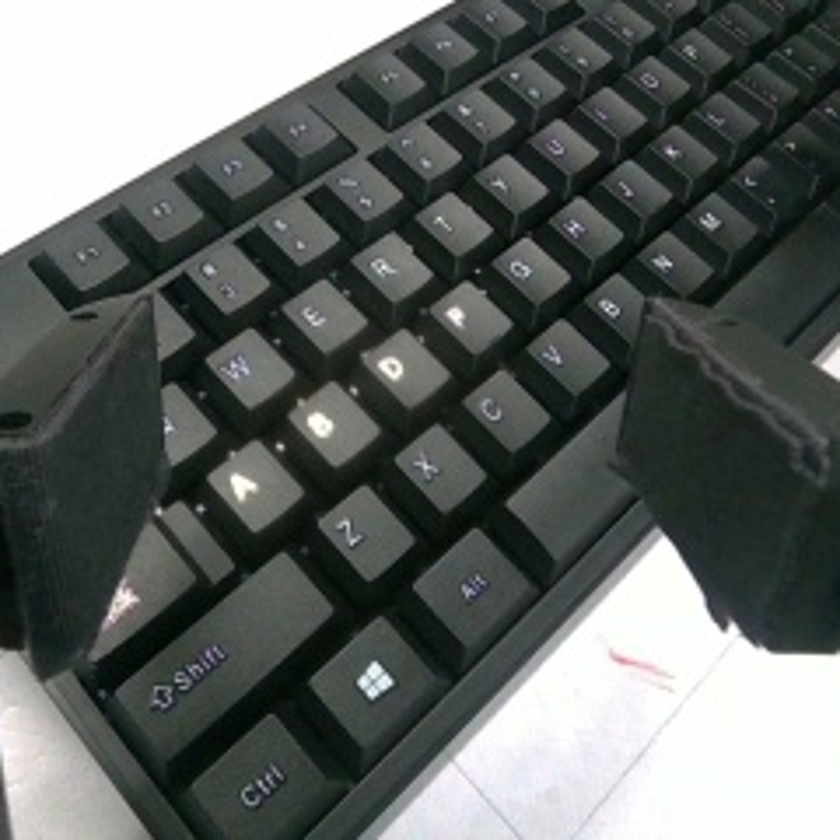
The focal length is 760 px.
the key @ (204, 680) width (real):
1.6 centimetres
